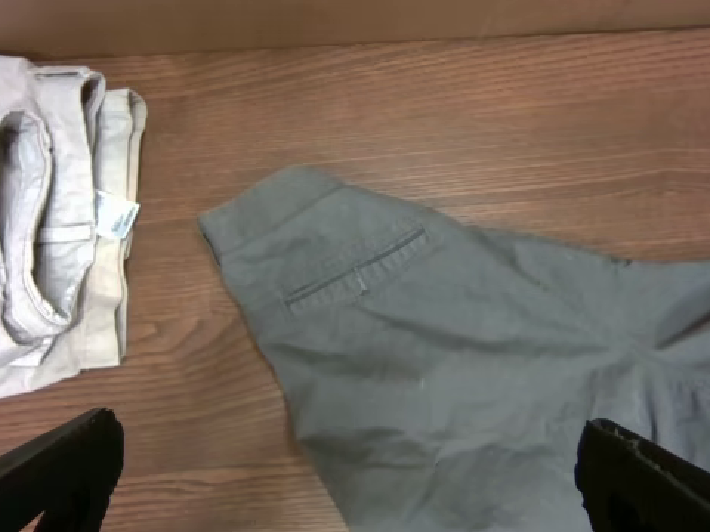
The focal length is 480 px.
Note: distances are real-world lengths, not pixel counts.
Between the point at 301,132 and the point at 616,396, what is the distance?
0.37 meters

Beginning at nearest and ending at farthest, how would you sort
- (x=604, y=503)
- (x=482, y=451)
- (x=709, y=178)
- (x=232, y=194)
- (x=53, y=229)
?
1. (x=604, y=503)
2. (x=53, y=229)
3. (x=482, y=451)
4. (x=232, y=194)
5. (x=709, y=178)

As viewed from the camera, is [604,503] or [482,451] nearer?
[604,503]

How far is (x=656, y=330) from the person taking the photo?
437 mm

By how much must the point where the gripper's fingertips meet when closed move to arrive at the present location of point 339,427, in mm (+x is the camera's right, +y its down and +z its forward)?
(-11, 102, 307)

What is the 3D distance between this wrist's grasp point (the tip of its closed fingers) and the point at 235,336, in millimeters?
332

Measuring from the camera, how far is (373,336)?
418mm

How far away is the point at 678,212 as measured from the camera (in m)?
0.46

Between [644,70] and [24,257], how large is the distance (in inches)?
23.12

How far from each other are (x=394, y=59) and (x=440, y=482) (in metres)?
0.39

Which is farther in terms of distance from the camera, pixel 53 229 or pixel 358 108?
pixel 358 108

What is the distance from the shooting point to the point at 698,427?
42.2 cm

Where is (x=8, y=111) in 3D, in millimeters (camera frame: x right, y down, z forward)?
(-265, -118, 362)

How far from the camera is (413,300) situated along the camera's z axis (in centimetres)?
42.6

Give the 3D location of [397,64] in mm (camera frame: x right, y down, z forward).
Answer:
(41, -197, 468)

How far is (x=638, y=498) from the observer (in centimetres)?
7.6

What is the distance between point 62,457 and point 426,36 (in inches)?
18.93

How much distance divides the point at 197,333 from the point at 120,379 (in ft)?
0.24

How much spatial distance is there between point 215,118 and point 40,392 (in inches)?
10.97

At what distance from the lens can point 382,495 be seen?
39.5 cm

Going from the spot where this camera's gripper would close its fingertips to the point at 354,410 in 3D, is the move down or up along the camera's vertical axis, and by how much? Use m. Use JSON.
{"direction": "down", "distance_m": 0.088}

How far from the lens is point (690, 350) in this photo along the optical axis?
42.8 centimetres

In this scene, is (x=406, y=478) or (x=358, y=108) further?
(x=358, y=108)

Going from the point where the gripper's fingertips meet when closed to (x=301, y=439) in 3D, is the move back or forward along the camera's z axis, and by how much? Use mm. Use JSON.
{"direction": "forward", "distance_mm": 303}

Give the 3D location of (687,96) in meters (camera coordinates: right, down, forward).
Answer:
(0.337, -0.172, 0.485)

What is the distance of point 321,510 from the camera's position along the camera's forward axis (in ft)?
1.28

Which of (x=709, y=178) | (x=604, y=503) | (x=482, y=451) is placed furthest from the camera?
(x=709, y=178)
